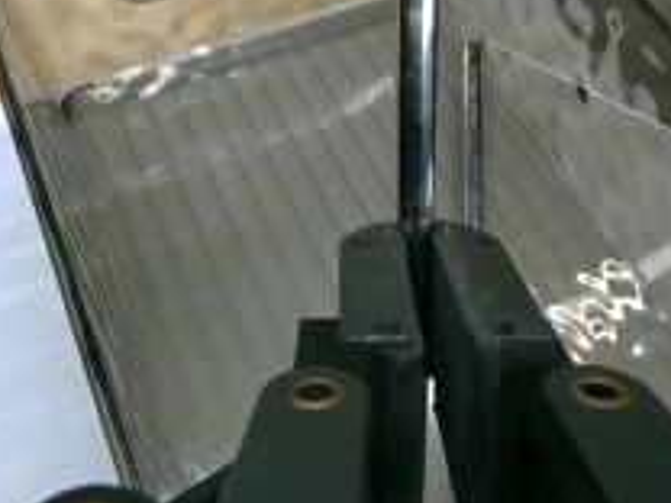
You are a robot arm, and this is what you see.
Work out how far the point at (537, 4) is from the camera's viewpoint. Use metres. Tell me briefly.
0.214 meters or so.
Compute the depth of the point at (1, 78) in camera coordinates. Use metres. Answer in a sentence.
Its depth is about 0.160 meters.
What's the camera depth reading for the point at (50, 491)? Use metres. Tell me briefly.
Roughly 0.187 meters from the viewpoint.
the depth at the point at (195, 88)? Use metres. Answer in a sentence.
Its depth is about 0.253 meters.
